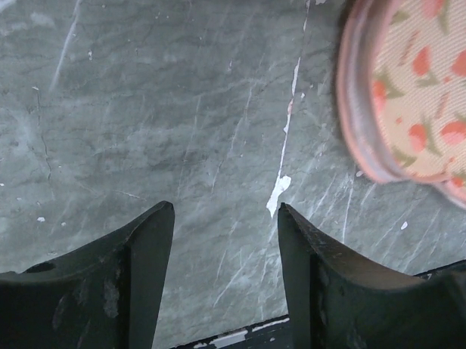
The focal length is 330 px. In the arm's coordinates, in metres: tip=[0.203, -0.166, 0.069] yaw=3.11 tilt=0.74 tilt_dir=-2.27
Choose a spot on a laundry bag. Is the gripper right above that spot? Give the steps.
Laundry bag: pixel (447, 81)
Where the gripper would land: (179, 170)
Gap right in the image: about 0.203 m
Gap up in the image: about 0.051 m
Image right, in the arm's axes = (cos(yaw), sin(yaw)) = (cos(3.11), sin(3.11)) = (-1.000, 0.032)
Image up, in the arm's axes = (-sin(yaw), cos(yaw)) = (-0.032, -1.000)
Move = gap right * image right + gap up * image up = 0.203 * (-1.000, 0.032) + 0.051 * (-0.032, -1.000) = (-0.205, -0.045) m
New position = tip + move = (0.203, -0.166) + (-0.205, -0.045) = (-0.002, -0.211) m
Distance to move = sqrt((-0.205)^2 + (-0.045)^2) = 0.210 m
Lined up (within 0.02 m)? 0.210 >= 0.02, so no
